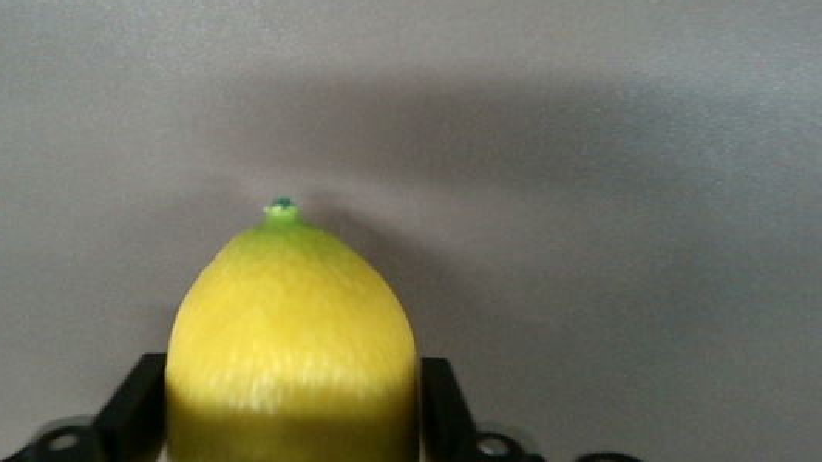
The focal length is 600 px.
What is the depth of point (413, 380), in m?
0.141
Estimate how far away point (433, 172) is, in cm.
18.2
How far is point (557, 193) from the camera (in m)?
0.181
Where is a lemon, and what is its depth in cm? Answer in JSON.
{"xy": [291, 363], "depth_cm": 12.3}
